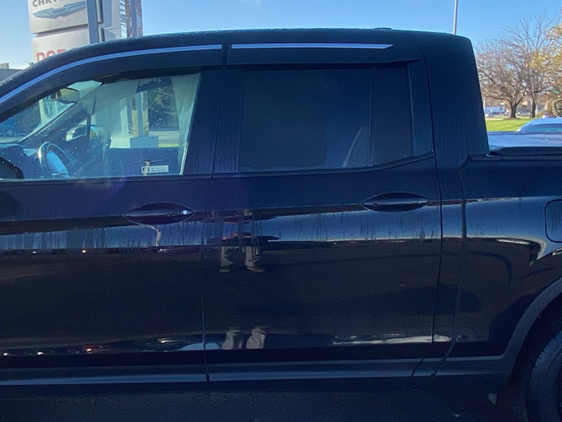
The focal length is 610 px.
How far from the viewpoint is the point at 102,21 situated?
11763 millimetres

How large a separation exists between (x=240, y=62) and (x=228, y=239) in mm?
781

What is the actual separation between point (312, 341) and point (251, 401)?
3.64 ft

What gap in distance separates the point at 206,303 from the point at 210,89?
0.93 meters

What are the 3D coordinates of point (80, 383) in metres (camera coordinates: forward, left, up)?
(2.65, 0.90, -0.77)

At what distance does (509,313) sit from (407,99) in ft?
3.45

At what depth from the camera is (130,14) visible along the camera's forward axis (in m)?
14.3

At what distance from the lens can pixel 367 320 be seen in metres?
2.65

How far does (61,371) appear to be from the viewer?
2.65 metres

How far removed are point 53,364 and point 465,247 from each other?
187cm

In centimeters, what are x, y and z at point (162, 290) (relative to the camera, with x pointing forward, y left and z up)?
(255, 51, -34)

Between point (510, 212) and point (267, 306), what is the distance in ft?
3.67

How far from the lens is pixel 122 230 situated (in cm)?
250

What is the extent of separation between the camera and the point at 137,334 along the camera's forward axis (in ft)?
8.54

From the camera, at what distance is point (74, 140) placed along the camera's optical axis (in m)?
2.71

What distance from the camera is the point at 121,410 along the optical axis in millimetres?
3414

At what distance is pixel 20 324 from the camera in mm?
2558

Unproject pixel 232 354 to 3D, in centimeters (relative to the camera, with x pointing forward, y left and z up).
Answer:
(266, 22, -64)
